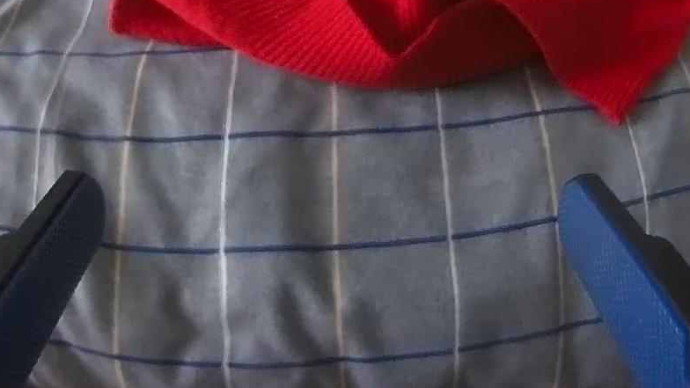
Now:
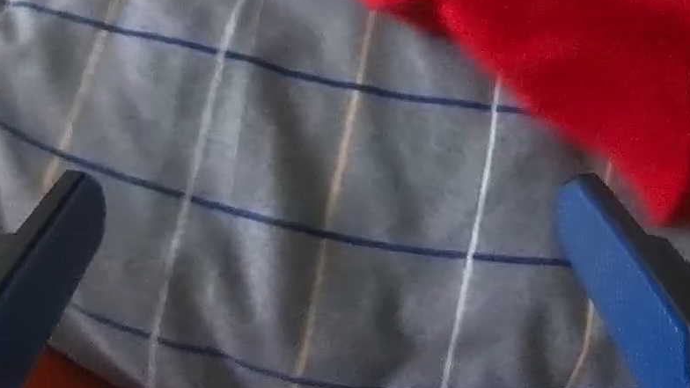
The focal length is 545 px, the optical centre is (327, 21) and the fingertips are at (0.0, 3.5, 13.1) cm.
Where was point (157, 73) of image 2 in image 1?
[2, 153]
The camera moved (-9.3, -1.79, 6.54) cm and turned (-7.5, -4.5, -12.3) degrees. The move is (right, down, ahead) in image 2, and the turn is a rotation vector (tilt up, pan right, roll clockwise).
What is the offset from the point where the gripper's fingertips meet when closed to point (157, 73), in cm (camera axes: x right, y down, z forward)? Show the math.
In image 1: (2, 153)
Lens distortion: too large to triangulate
Depth by eye ~ 18.8 cm
Right of the camera ~ -6.1 cm
Down from the camera ~ 1.9 cm
From the fingertips = (right, down, depth) - fingertips = (-6.1, 1.9, 18.8) - (0.0, 3.5, 13.1) = (-6.1, -1.6, 5.7) cm
Between the fingers? no
